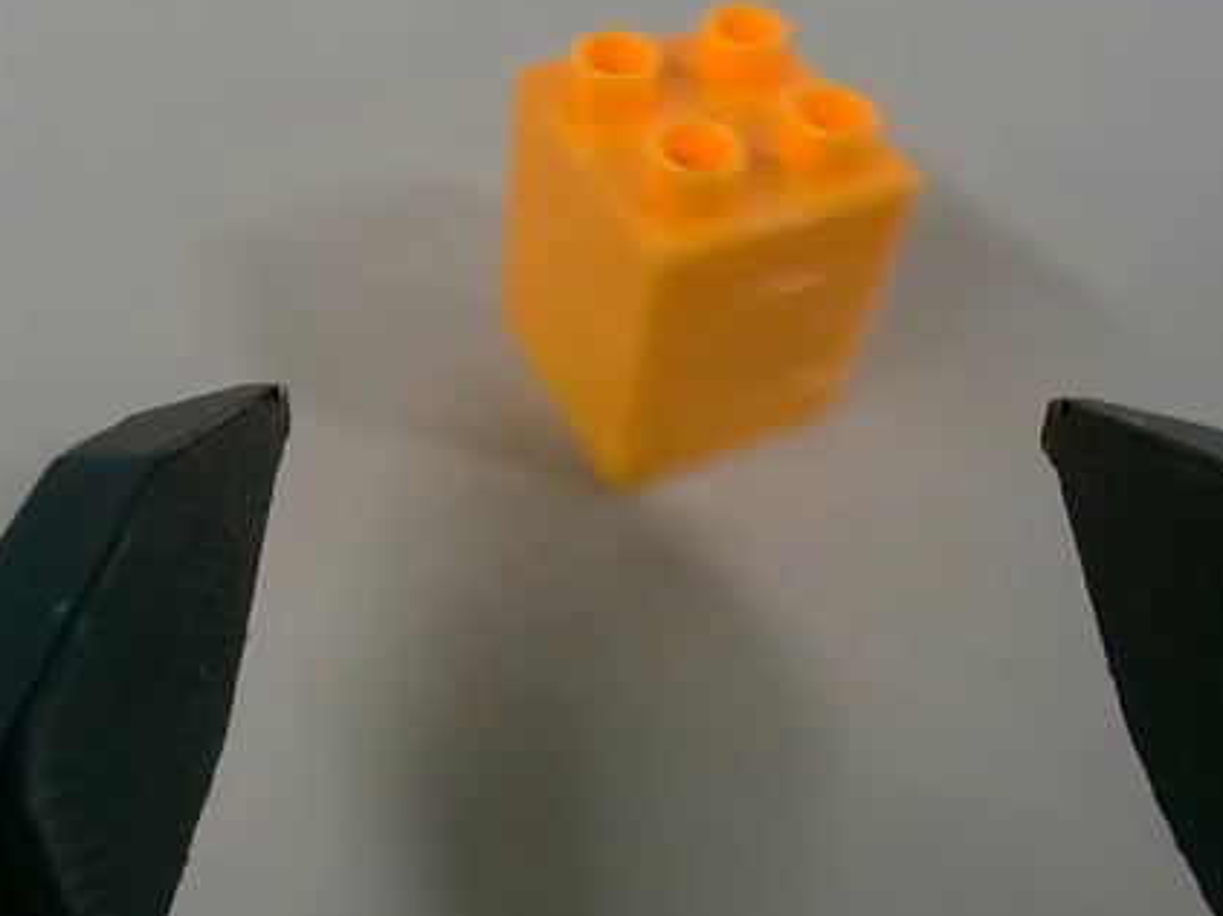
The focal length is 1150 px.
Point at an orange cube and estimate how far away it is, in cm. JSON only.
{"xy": [714, 198], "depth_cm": 11.3}
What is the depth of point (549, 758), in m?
0.11
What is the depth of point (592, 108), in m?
0.12
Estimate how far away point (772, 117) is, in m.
0.12
